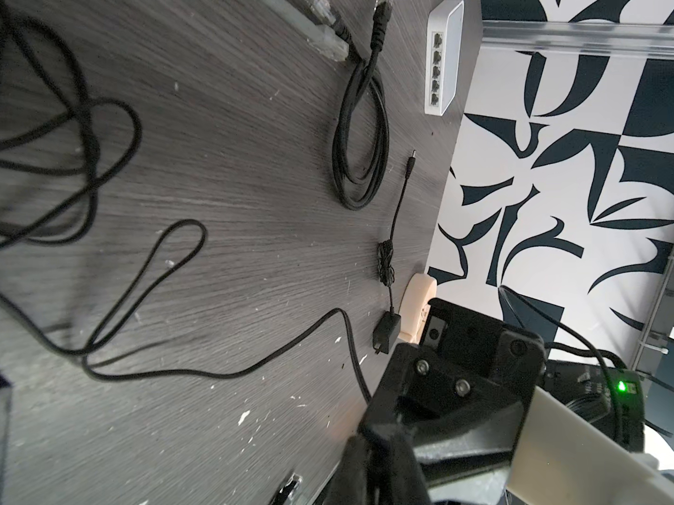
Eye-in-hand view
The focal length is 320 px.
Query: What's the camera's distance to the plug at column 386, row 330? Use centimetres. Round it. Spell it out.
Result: Forty-seven centimetres
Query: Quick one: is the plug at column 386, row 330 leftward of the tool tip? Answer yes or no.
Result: No
